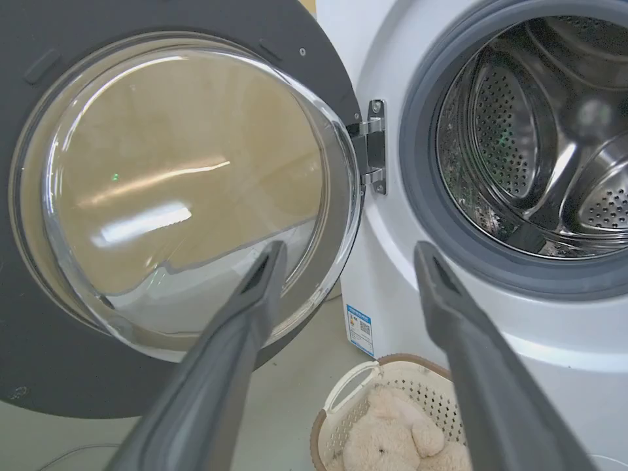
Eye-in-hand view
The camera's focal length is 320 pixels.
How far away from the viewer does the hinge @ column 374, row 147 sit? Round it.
46cm
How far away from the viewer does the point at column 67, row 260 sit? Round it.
32cm
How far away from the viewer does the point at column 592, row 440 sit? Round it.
36cm
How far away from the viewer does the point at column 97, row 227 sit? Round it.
32cm
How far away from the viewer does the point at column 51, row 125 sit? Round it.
30cm
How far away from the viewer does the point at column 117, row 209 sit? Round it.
32cm
